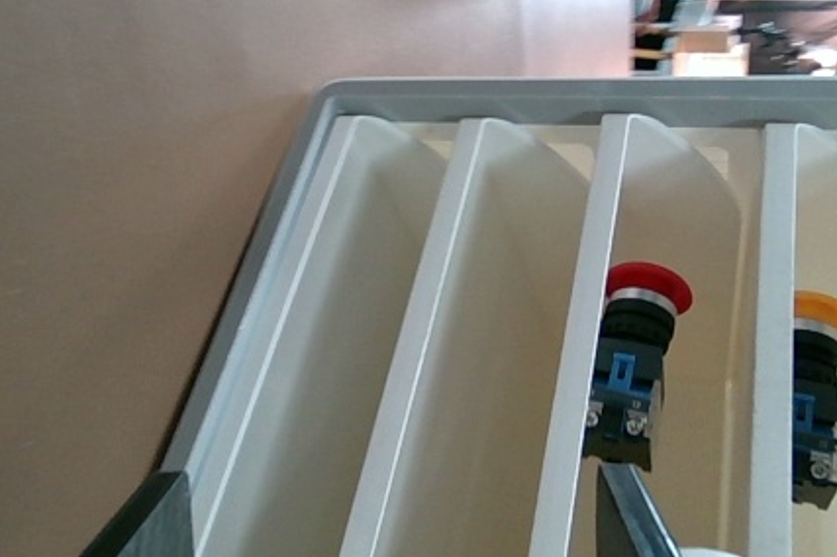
Camera's-eye view: which sideways move, right or left, would carry the gripper clear of the red-capped button at (636, 363)? Return JSON.
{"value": "left"}
If the red-capped button at (636, 363) and the orange-capped button at (818, 383) swapped places, which way would the orange-capped button at (818, 383) have to move across the image, right or left? Return JSON.
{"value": "left"}
